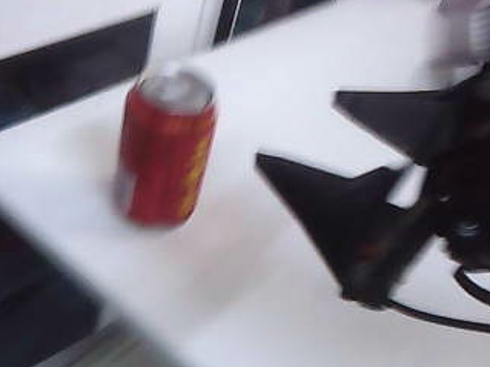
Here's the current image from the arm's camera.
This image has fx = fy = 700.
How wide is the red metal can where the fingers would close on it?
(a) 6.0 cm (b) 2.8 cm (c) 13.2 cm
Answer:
a
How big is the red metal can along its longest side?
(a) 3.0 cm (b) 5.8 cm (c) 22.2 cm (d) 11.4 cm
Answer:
d
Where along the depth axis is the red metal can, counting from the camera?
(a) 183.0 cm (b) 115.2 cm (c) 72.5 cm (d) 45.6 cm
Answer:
d
